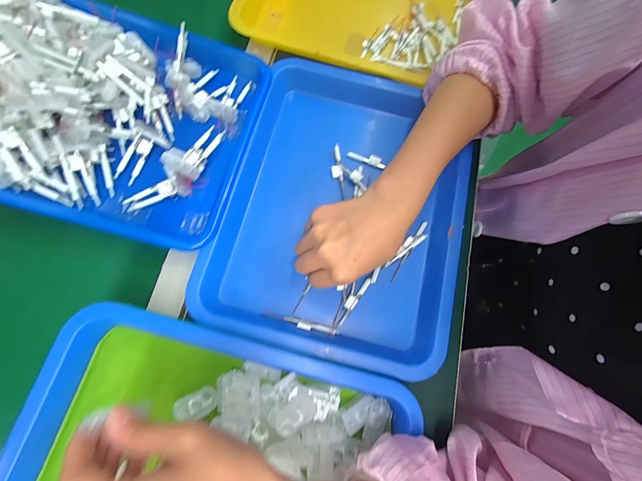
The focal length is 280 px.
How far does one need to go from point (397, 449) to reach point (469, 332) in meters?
0.202

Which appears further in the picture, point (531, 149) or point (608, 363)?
point (531, 149)

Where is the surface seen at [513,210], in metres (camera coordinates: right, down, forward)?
(0.195, -0.031, 0.280)

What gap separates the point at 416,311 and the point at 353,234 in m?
0.132

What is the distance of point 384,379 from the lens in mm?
254

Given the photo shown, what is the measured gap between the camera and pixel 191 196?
0.304 meters

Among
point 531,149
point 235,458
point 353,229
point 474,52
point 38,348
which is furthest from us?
point 38,348

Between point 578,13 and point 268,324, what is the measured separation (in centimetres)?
35.1

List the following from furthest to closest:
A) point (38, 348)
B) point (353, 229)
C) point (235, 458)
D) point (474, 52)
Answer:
point (38, 348)
point (474, 52)
point (353, 229)
point (235, 458)

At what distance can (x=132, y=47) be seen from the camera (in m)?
0.317

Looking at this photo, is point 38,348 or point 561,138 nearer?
point 561,138

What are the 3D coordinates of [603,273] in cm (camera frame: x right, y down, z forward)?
(20.4, 2.4, 19.9)

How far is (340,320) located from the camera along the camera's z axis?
297mm

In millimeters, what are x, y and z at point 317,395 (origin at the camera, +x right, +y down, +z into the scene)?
(-3, 141, 251)

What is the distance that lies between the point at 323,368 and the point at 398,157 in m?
0.209

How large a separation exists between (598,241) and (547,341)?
89mm

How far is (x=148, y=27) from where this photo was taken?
12.79 inches

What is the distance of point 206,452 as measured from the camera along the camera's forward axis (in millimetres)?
159

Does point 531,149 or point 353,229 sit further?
point 531,149

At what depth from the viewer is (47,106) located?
22.9cm

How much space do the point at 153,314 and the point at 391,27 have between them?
46.6cm

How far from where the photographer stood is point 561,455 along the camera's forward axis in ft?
0.748

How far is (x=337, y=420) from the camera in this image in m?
0.260
